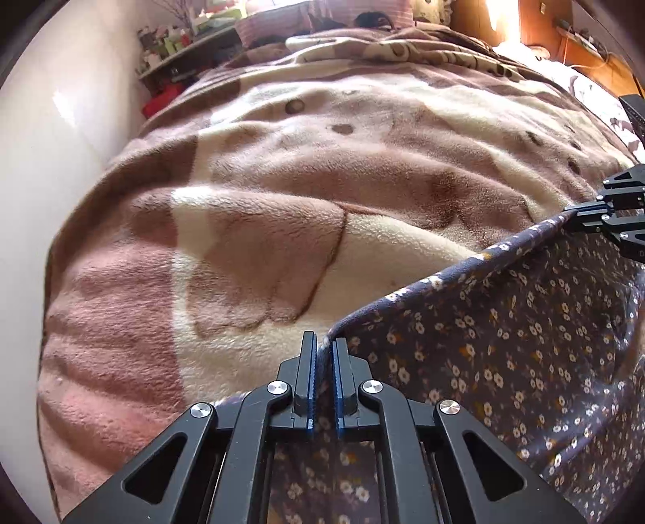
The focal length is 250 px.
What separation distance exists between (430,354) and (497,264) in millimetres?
68

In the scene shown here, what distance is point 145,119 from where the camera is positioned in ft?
3.219

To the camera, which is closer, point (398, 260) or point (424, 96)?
point (398, 260)

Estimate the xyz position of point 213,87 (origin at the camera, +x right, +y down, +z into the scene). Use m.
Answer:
(-0.234, -0.403, 0.387)

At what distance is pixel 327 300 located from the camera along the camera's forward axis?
17.2 centimetres

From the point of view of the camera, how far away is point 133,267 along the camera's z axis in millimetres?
179

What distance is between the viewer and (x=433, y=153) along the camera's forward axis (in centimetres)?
24.1

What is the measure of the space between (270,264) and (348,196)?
9.4 cm

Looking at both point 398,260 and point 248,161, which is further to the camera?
point 248,161

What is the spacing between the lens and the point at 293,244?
181 millimetres

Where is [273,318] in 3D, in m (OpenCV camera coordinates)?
(-0.033, 0.031, 0.165)

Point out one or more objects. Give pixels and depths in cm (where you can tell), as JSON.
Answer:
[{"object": "pants", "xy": [504, 343], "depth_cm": 13.1}, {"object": "blanket", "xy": [262, 202], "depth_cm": 19.1}, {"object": "shelf", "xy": [190, 48]}]

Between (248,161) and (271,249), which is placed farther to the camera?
(248,161)

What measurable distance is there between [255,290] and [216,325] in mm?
38

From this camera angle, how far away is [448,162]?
228 mm

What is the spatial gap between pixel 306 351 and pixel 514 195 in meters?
0.255

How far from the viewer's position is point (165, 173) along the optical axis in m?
0.242

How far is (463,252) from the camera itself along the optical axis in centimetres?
16.3
